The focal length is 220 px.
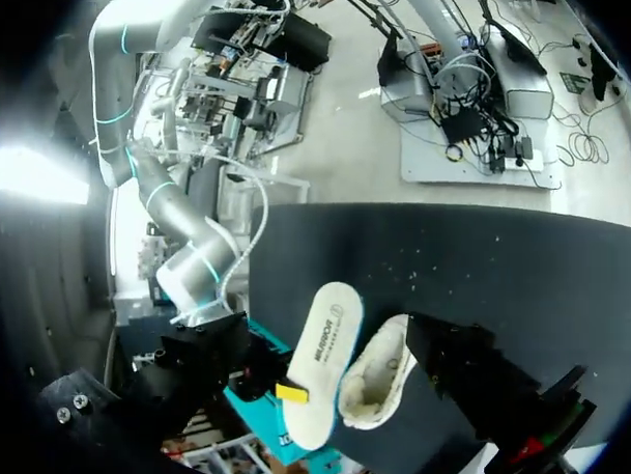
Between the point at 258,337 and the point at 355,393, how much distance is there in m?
0.187

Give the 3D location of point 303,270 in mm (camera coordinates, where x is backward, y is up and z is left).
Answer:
(-508, -77, 29)

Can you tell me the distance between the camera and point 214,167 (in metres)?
1.190

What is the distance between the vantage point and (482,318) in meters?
0.222

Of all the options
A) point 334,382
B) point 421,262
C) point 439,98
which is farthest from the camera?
point 439,98

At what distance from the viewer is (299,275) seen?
515 millimetres

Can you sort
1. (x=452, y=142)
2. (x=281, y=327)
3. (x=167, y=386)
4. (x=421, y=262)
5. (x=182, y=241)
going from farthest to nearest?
(x=452, y=142)
(x=281, y=327)
(x=182, y=241)
(x=421, y=262)
(x=167, y=386)

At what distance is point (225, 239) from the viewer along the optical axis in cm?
39.6

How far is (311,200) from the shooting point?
1639mm

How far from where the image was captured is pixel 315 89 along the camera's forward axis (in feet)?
5.383

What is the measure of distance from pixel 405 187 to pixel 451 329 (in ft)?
3.674

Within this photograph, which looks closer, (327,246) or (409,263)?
(409,263)

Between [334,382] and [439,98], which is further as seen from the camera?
[439,98]

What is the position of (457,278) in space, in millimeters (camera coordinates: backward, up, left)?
(-256, -58, -198)

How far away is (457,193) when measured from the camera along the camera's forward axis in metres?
0.847

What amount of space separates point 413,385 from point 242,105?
2.444 meters

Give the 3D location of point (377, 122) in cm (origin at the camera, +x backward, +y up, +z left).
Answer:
(-118.4, 70.6, -37.5)

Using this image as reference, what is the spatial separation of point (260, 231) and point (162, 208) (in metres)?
0.229

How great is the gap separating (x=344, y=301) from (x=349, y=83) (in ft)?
5.546

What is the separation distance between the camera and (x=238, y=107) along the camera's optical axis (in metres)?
1.866

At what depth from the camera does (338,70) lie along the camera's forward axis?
143.6 centimetres

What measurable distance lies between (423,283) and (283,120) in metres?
1.972

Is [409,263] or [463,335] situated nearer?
[463,335]
